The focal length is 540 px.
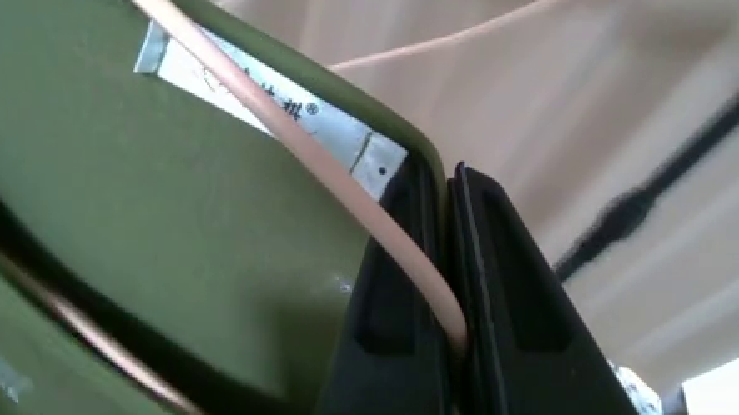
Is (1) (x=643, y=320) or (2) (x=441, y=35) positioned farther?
(1) (x=643, y=320)

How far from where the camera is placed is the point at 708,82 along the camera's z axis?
75.2cm

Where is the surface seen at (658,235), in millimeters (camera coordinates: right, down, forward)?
(509, 51, 924)

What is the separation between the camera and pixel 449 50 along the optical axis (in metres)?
0.745

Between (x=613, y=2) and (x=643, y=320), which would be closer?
(x=613, y=2)

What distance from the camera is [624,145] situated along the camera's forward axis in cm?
86.9

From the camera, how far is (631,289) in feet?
3.406

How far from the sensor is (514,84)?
2.563 ft

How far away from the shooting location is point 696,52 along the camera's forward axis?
713 millimetres

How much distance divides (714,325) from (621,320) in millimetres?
178

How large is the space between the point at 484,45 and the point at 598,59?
0.519 feet

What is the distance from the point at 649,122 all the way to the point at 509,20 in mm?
307

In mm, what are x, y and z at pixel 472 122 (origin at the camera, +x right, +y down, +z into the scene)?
(165, -134, 853)

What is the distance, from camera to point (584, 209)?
100.2 centimetres

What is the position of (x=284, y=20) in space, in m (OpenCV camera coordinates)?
(-0.110, -0.244, 0.719)

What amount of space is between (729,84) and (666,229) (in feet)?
0.896

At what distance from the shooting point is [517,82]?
30.61 inches

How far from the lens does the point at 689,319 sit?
106.1 cm

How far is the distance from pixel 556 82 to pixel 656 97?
160 mm

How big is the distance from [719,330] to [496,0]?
0.851 metres

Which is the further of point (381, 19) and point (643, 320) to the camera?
point (643, 320)
